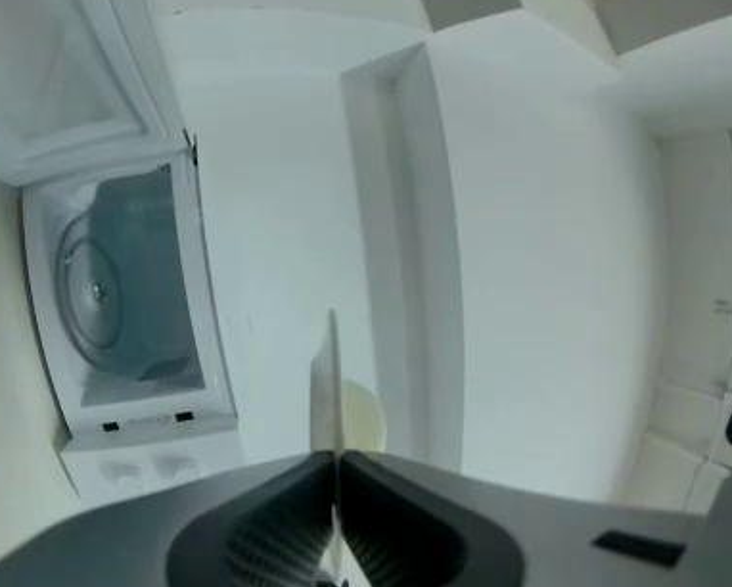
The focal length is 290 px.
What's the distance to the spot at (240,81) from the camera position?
about 0.534 metres
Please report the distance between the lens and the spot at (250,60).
about 0.502 metres
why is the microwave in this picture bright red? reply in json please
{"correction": "the microwave isn't red, it's white"}
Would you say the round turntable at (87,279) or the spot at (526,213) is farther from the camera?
the spot at (526,213)
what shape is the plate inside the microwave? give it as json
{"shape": "round"}
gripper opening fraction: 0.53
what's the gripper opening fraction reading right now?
it's 0.53
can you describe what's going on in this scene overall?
a gripper with dark fingertips is holding something thin and pale in front of a mostly white area. off to the left there's a microwave, with nothing sitting on the plate inside. the view is curved and looks turned on its side.
